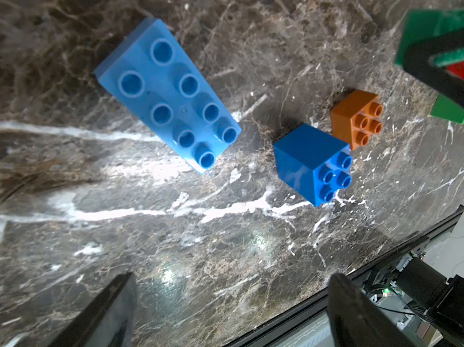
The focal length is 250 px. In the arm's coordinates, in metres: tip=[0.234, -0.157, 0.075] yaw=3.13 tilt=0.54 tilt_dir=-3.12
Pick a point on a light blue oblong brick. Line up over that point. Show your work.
Light blue oblong brick: at (166, 96)
Spot straight below the gripper: (172, 193)
Gap right in the image ≈ -0.004 m
Gap up in the image ≈ 0.061 m
Image right, in the arm's axes = (cos(yaw), sin(yaw)) = (cos(3.13), sin(3.13)) = (-1.000, 0.012)
Image up, in the arm's axes = (-sin(yaw), cos(yaw)) = (-0.012, -1.000)
Move = gap right · image right + gap up · image up = -0.004 · (-1.000, 0.012) + 0.061 · (-0.012, -1.000) = (0.003, -0.061) m
Goal = tip + move = (0.234, -0.157) + (0.003, -0.061) = (0.237, -0.218) m
Distance to move = √(0.003² + (-0.061)²) = 0.061 m
Lined up before moving (within 0.02 m)? 0.061 ≥ 0.02, so no
